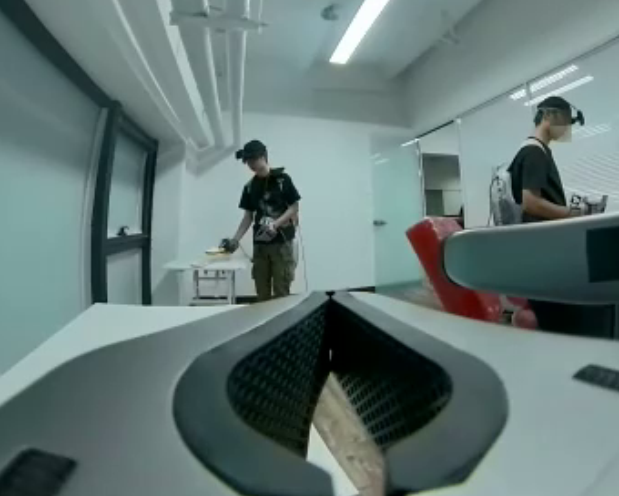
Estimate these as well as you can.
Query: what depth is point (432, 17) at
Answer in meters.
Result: 2.28 meters.
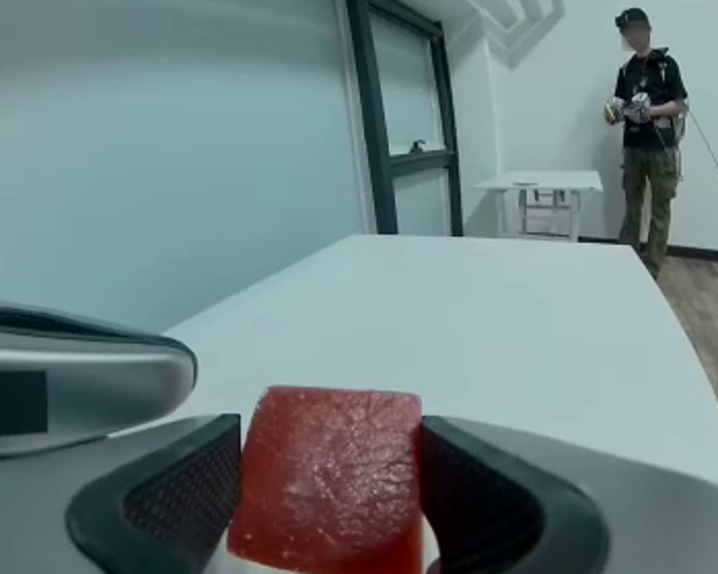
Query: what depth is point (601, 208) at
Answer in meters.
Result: 2.28 meters.
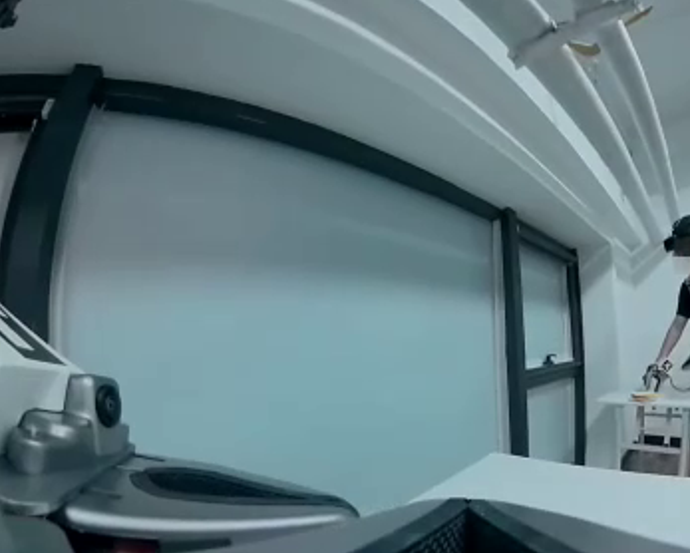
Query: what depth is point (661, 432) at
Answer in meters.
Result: 1.31 meters.
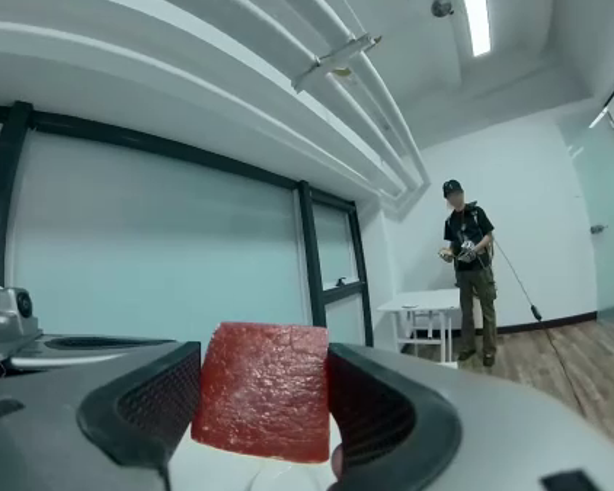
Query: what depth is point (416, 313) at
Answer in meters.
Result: 2.17 meters.
